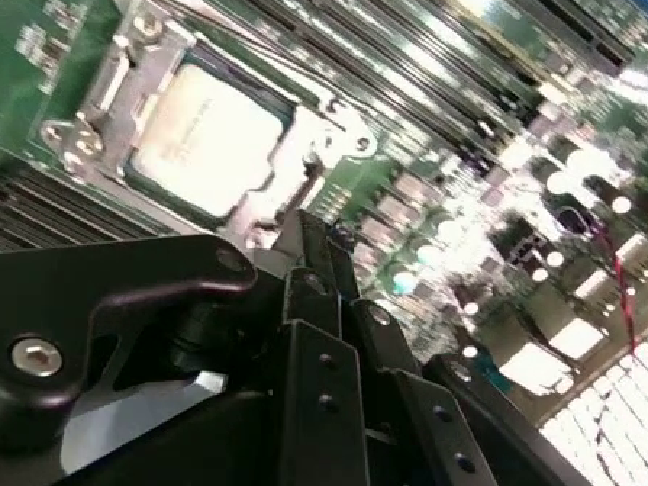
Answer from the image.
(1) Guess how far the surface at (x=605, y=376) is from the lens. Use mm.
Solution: 217
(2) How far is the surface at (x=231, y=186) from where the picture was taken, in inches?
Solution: 8.0
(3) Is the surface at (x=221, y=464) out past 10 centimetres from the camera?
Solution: no
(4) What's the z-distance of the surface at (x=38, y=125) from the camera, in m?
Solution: 0.196
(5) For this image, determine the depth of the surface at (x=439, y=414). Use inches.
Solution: 3.8
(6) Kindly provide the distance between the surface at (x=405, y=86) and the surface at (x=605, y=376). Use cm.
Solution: 12.8
